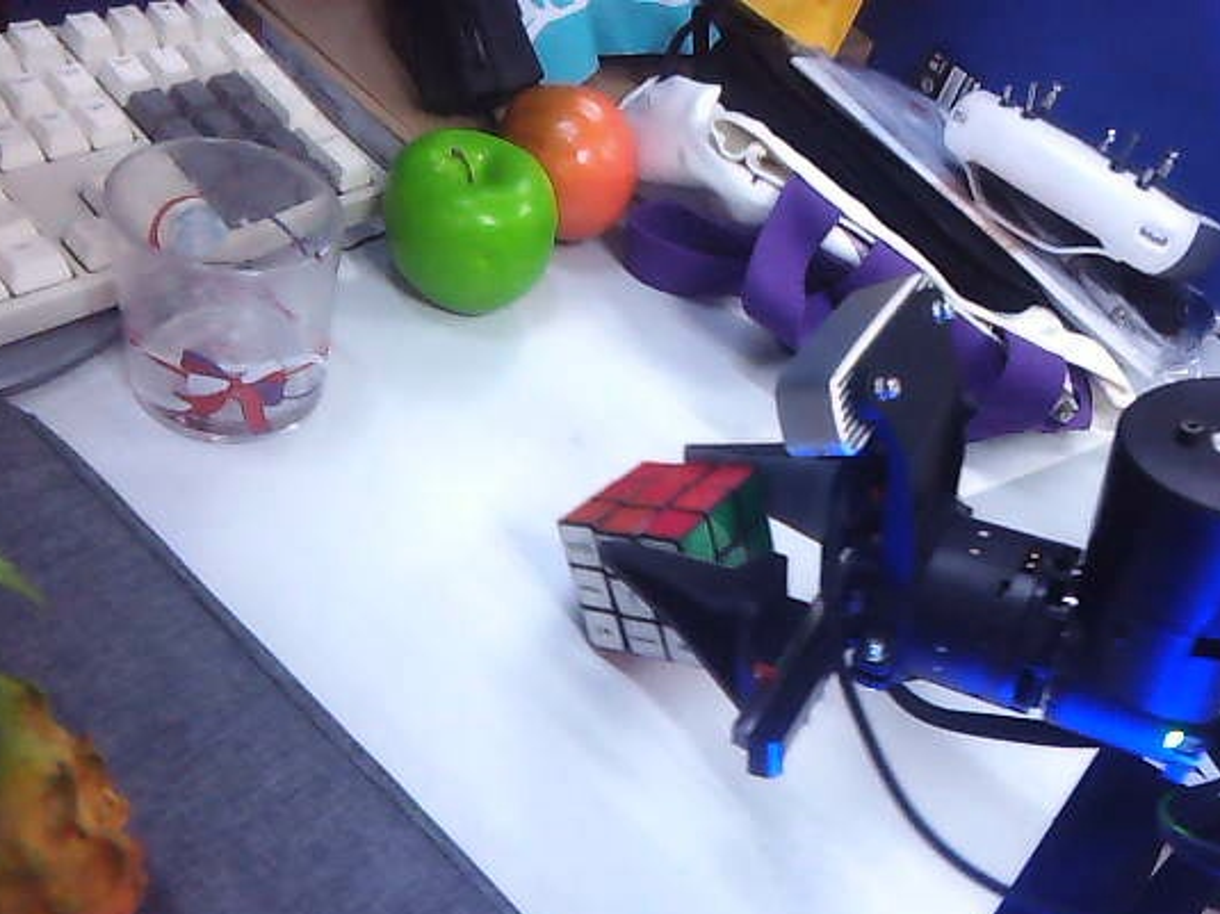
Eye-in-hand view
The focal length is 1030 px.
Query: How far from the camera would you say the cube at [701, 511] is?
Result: 0.367 m or so.
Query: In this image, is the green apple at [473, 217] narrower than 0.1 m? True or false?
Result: true
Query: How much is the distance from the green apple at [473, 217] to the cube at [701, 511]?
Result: Somewhere around 0.193 m.
